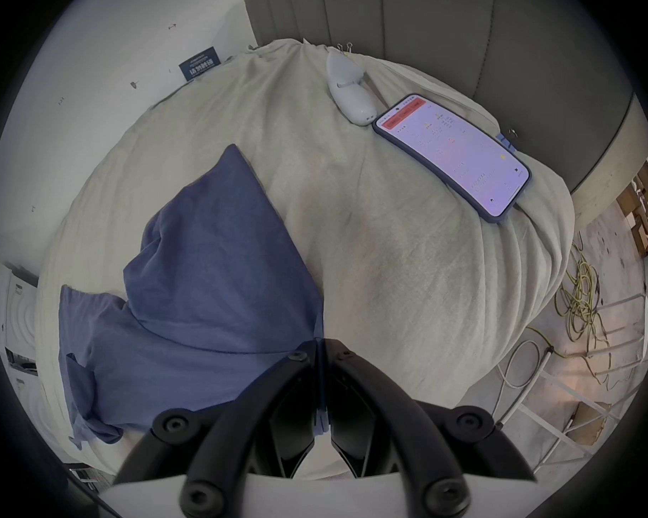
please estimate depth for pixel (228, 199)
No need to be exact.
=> Pixel (228, 199) sits about 16 centimetres away.
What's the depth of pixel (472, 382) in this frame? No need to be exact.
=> It's 10 centimetres away.
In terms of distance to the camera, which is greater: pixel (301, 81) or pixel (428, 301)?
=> Pixel (301, 81), by depth.
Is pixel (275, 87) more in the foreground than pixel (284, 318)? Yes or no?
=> no
